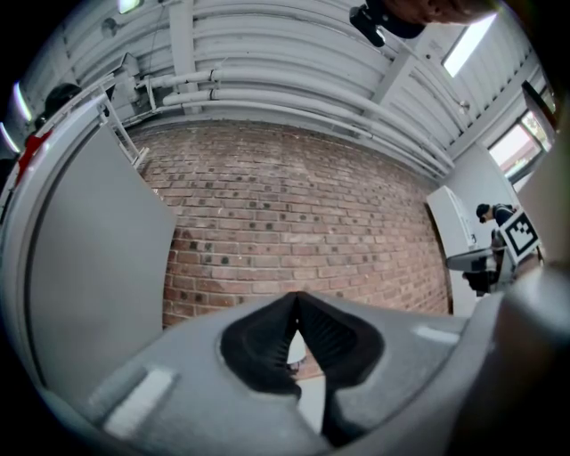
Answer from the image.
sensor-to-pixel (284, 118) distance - 108.8 cm
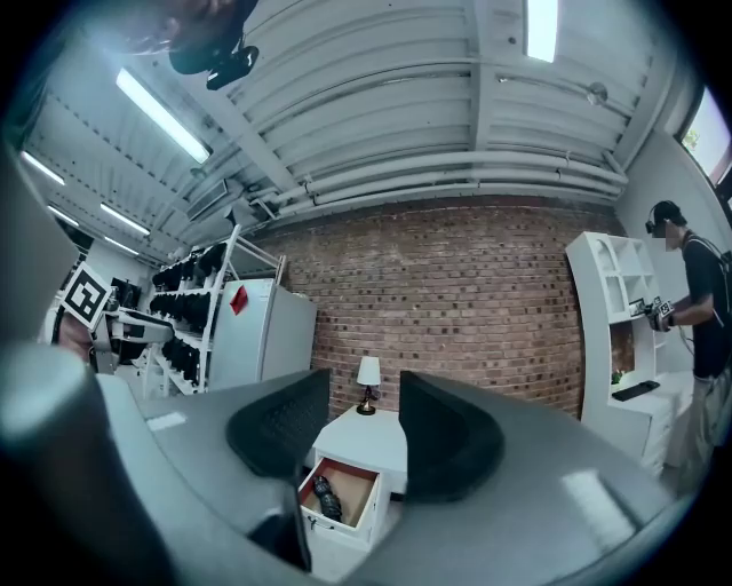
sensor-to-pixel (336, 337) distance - 132.9 cm
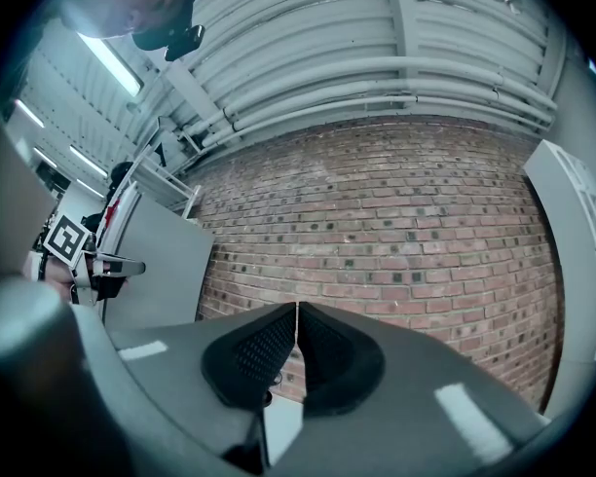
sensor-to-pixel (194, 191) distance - 115.0 cm
